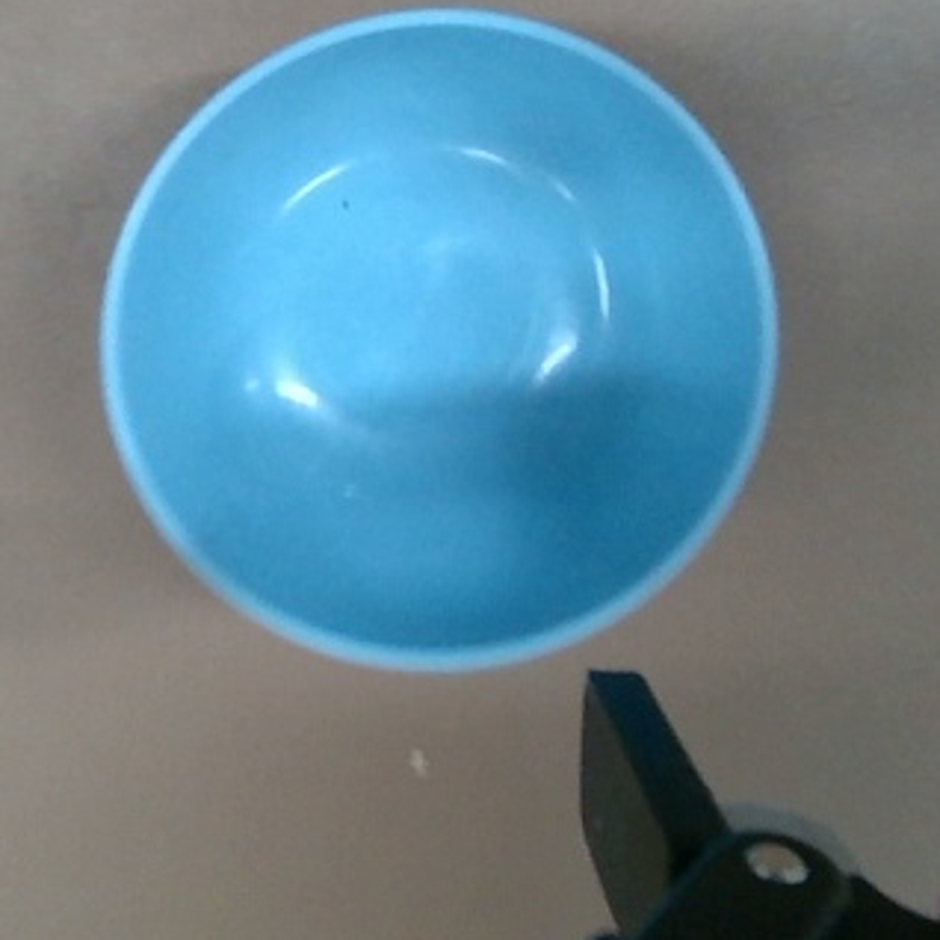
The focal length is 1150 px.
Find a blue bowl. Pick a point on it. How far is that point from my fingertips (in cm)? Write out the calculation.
Where the fingertips would meet: pixel (244, 738), depth ≈ 16.4 cm
Blue bowl: pixel (441, 291), depth ≈ 27.5 cm
Ahead = object depth - fingertip depth = 27.5 - 16.4 = 11.1 cm
Right of the fingertips ≈ 4.0 cm
Down from the fingertips ≈ -6.6 cm
Total distance = sqrt(ahead^2 + right^2 + down^2) = sqrt(11.1^2 + 4.0^2 + (-6.6)^2) = 13.5 cm
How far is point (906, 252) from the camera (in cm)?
28.3
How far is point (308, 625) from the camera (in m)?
0.240
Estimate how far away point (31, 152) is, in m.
0.279
